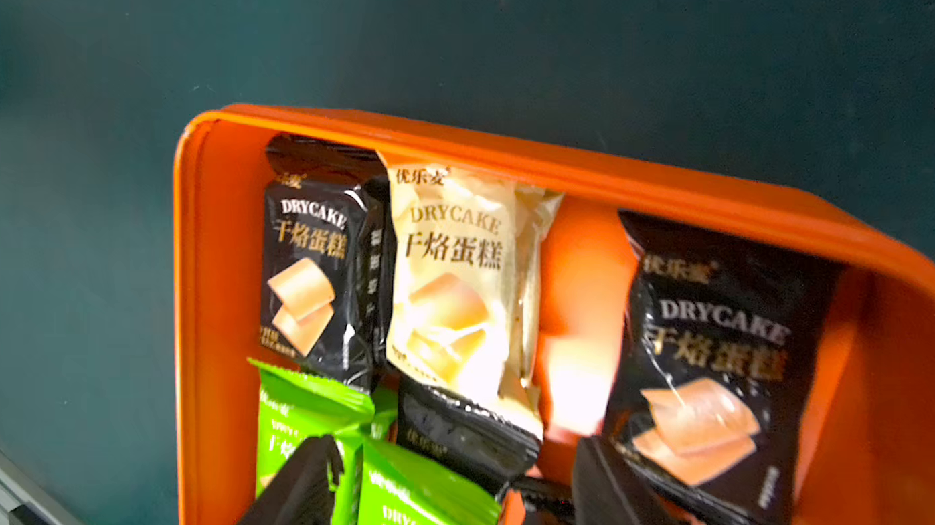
Range to the orange storage box at [865, 459]?
0.097 m

Roughly how long would you say the small black packet at [450, 429] is?
0.047 m

What's the camera depth reading for the small black packet at [450, 429]?
0.154 m

I want to know how far the small black packet at [450, 429] is from the orange storage box at [865, 459].
0.106 m

